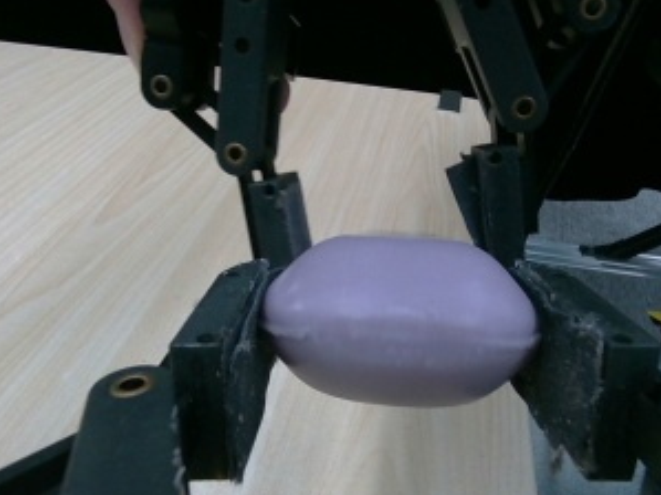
[INFO] gripper opening for the purple soap bar: 3.0 cm
[INFO] physical length of the purple soap bar: 4.7 cm
[INFO] the purple soap bar depth from viewpoint: 7.6 cm
